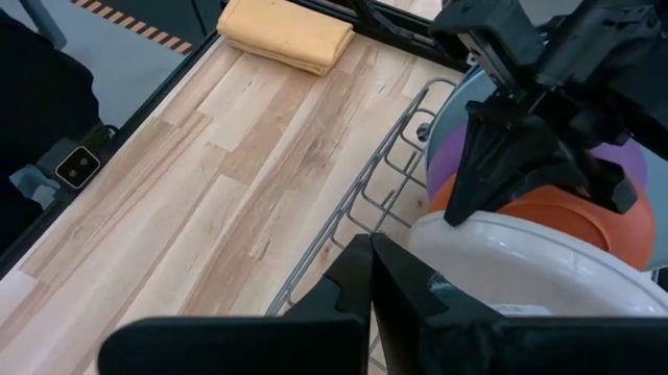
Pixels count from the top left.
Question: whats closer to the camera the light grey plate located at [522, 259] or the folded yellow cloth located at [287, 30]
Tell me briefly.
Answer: Should be the light grey plate.

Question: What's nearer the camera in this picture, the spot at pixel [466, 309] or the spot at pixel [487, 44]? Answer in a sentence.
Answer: The spot at pixel [466, 309] sits closer.

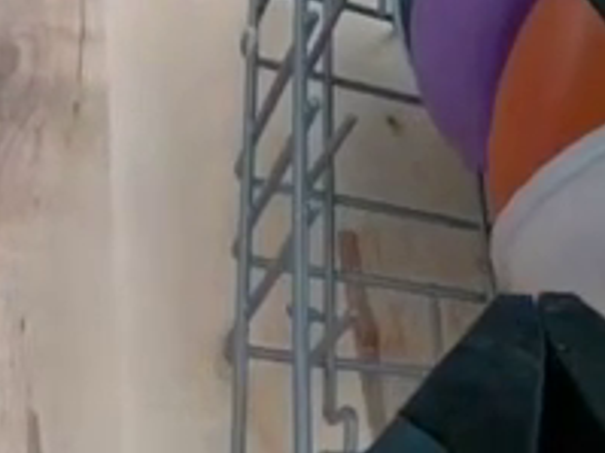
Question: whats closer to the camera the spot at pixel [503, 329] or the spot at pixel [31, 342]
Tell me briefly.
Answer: Should be the spot at pixel [503, 329].

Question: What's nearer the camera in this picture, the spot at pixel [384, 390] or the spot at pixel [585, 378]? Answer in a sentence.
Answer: The spot at pixel [585, 378] sits closer.

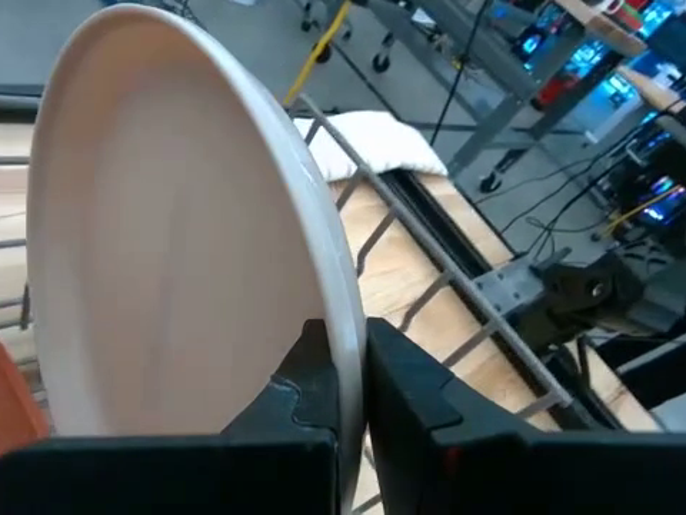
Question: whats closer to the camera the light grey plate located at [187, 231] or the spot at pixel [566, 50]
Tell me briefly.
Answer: Should be the light grey plate located at [187, 231].

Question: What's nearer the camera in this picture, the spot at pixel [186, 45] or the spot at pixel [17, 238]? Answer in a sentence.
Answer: The spot at pixel [186, 45] sits closer.

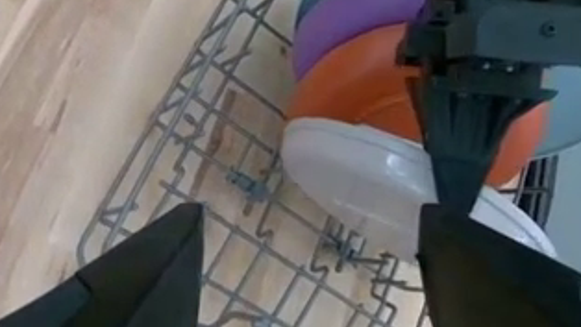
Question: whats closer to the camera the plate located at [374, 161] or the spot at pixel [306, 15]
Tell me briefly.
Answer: Should be the plate located at [374, 161].

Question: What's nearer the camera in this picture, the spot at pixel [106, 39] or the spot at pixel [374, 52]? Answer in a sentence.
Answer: The spot at pixel [374, 52] sits closer.

